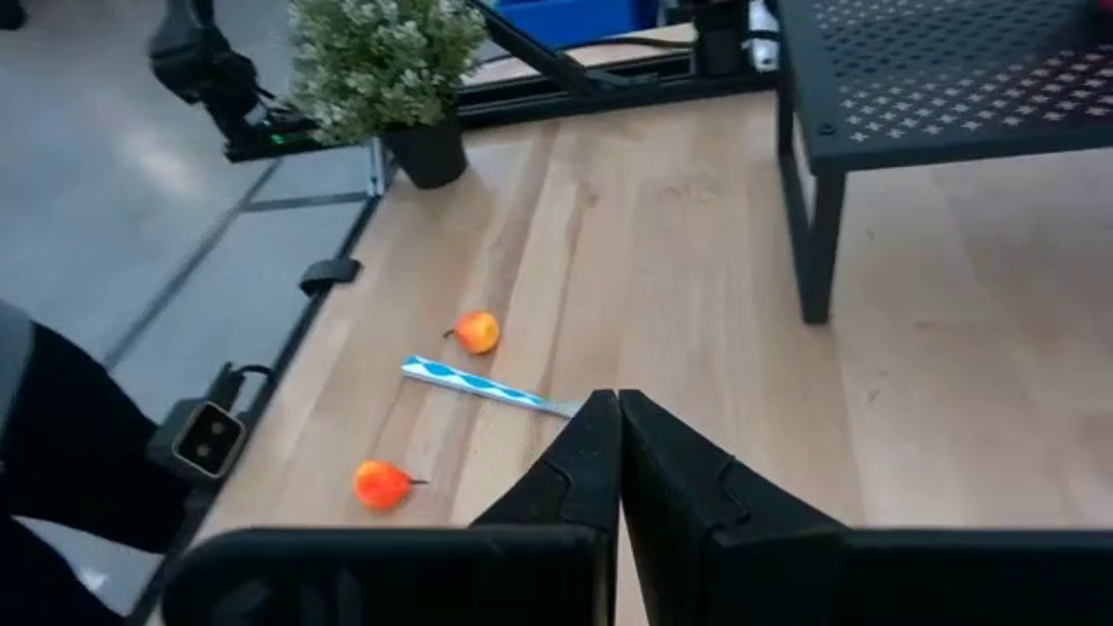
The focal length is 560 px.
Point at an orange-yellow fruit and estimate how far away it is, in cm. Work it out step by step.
Location: (477, 324)
Edge pixels: (463, 346), (493, 315)
Size in the image = sqrt((493 - 463)^2 + (346 - 315)^2) = 43 px
Real size: about 3.2 cm
Distance from the camera = focal length * real size / size in the image = 560 * 3.2 / 43 = 41.7 cm
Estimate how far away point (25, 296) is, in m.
2.383
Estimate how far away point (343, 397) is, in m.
0.430
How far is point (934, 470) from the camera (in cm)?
29.5
